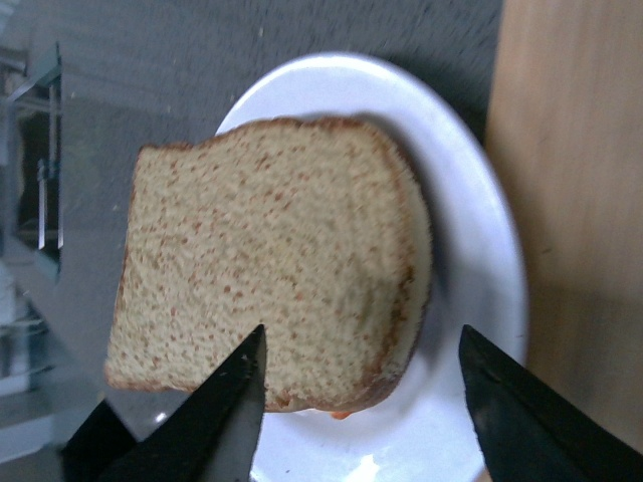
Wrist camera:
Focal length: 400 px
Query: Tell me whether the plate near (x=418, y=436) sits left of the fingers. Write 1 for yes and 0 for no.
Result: 0
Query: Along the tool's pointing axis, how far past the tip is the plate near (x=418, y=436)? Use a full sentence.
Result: The approach-axis offset between the TCP and the plate near (x=418, y=436) is 0.2 in.
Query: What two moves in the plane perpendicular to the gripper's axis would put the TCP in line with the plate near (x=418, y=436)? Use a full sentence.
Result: The sideways and vertical offset from the gripper's axis to the plate near (x=418, y=436) is 0.9 in right and 1.9 in down.
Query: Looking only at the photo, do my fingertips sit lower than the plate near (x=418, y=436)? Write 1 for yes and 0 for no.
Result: 0.
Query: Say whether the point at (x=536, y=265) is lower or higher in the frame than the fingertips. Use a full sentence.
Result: In the frame, the point at (x=536, y=265) appears higher than the fingertips.
